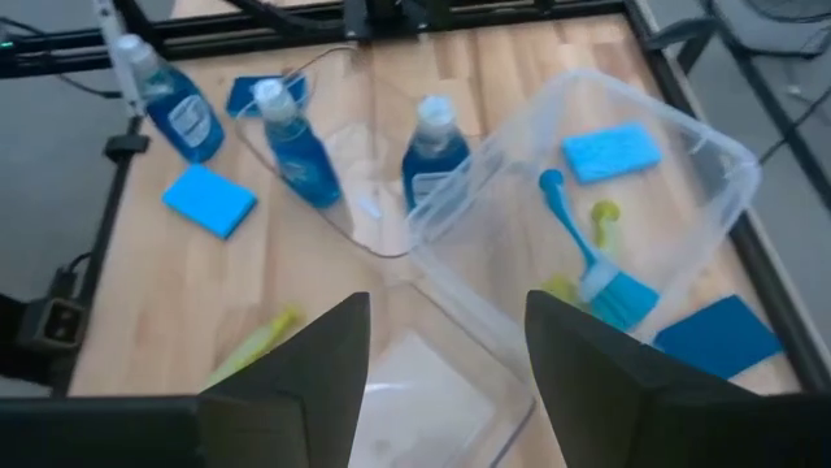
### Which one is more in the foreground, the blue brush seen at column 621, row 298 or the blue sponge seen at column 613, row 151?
the blue brush

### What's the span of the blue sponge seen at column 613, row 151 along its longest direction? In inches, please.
4 in

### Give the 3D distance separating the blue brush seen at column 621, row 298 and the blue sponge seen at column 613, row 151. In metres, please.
0.29 m

